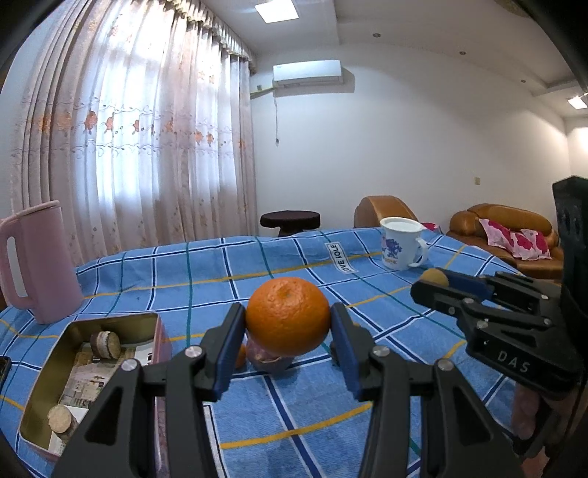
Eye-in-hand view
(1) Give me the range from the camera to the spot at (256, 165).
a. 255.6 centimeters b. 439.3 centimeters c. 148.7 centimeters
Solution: a
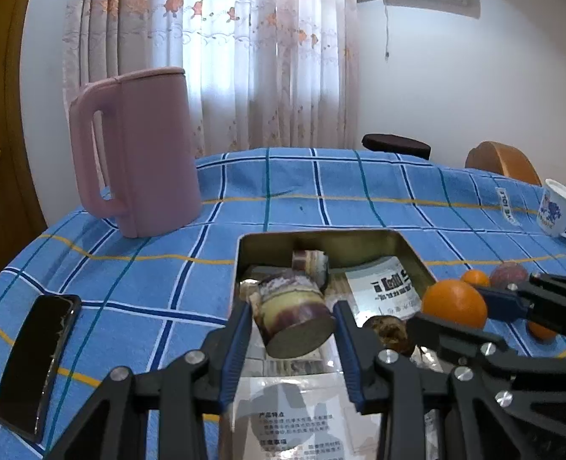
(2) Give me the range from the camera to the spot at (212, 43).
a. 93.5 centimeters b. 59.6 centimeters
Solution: a
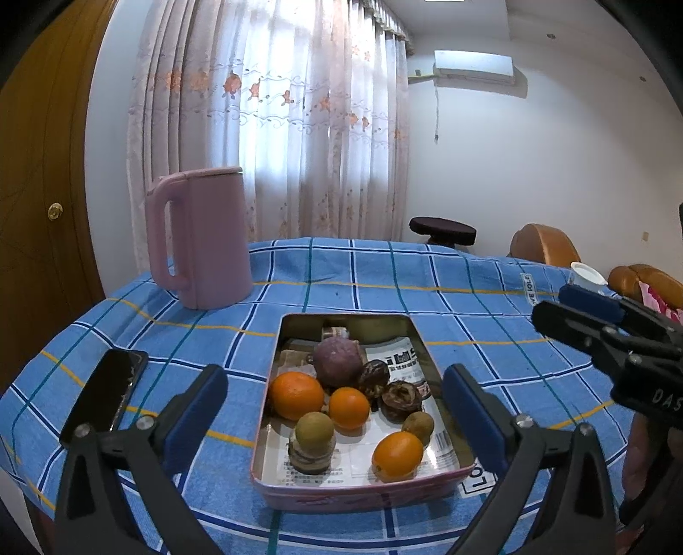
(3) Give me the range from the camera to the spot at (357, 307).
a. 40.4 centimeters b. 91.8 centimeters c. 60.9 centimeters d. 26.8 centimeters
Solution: a
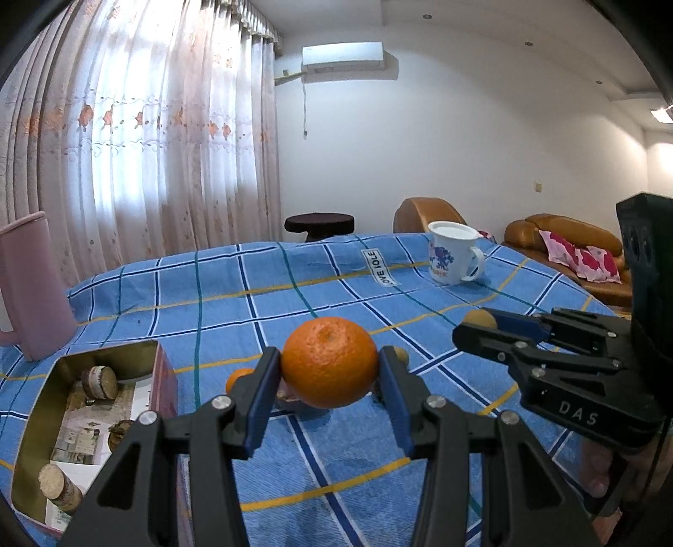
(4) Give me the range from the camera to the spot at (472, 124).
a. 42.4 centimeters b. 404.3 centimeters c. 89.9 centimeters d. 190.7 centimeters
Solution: d
